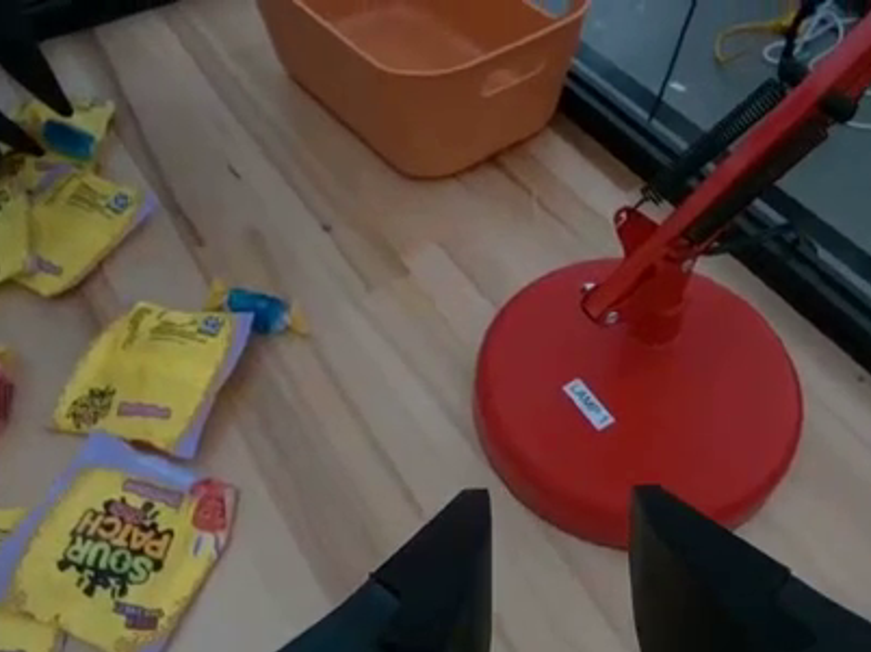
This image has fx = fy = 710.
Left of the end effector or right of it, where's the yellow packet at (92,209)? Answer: Easy: left.
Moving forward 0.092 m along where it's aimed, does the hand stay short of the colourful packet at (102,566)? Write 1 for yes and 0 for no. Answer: 1
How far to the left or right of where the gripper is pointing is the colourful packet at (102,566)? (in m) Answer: About 0.158 m to the left.
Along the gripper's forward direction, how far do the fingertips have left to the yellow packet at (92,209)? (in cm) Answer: That'd be 30.3 cm.
